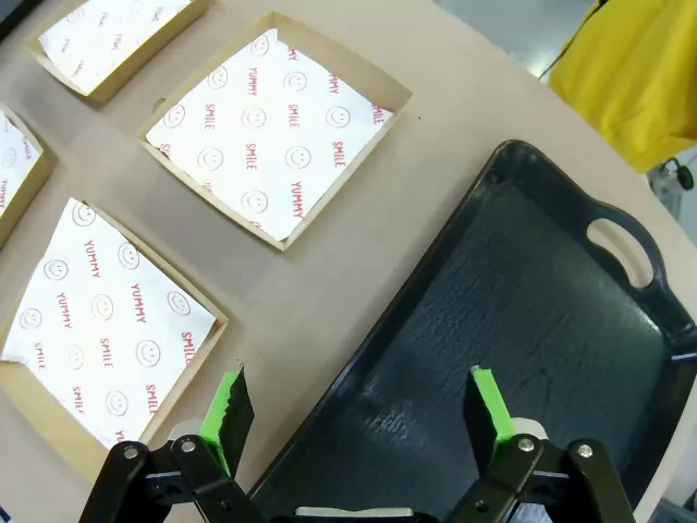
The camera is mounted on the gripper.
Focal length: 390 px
Measured in 3D, the distance from point (155,86) to point (216,441) is 28.2 centimeters.
Relative to the camera, point (166,129) sits at a depth of 25.0 centimeters.
The distance between the lens and point (376,222) is 26.8 centimeters.
Of point (216,441) and point (155,86), the shallower in depth is point (216,441).
Point (174,226) is at a depth of 24.9 centimeters.
